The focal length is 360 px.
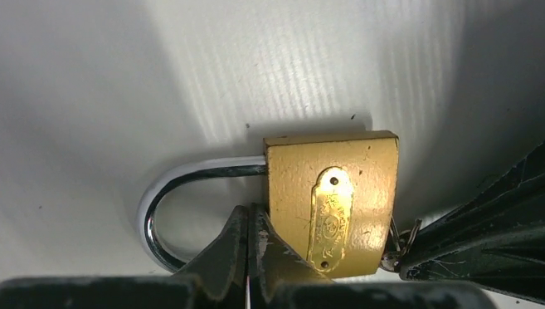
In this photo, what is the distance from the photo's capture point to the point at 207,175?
0.14m

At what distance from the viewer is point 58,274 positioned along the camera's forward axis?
0.14m

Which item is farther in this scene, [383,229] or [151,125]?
[383,229]

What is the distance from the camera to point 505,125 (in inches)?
6.49

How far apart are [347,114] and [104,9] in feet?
0.30

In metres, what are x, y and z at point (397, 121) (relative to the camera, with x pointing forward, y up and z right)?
(0.150, 0.013, 0.051)

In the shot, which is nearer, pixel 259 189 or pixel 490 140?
pixel 259 189

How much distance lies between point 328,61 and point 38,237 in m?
0.13

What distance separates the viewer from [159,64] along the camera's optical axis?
0.386 ft

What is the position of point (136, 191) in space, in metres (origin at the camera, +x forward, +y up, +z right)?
(0.133, -0.014, -0.052)

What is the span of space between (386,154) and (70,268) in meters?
0.13

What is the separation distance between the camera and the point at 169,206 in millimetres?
139

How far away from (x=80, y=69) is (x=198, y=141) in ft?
0.15

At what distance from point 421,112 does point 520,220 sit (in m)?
0.05

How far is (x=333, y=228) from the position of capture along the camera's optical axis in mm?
140

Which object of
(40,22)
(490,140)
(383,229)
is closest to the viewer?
(40,22)

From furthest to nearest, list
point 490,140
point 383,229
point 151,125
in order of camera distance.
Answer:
point 490,140 > point 383,229 > point 151,125

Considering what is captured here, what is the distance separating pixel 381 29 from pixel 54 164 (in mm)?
126

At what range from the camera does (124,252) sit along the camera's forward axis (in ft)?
0.47

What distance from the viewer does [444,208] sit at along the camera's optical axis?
17.6 centimetres

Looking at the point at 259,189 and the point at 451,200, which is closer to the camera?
the point at 259,189

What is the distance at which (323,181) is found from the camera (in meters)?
0.13

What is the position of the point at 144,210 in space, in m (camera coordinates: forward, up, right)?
(0.136, -0.022, -0.050)
